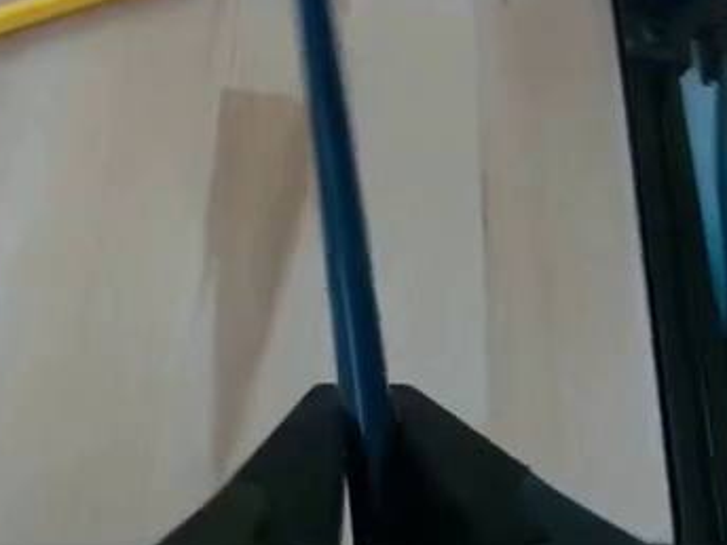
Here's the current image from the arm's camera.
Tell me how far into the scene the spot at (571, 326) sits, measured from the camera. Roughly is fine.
8 inches.

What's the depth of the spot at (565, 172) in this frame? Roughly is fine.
9 inches.

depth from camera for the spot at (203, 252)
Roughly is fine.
8 inches.

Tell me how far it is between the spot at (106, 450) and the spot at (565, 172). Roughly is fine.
7 inches.

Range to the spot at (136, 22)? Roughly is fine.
9 inches.

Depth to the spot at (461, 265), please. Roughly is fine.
8 inches.

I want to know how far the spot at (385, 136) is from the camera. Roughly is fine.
9 inches.

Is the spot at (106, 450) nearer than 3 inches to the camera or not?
No.

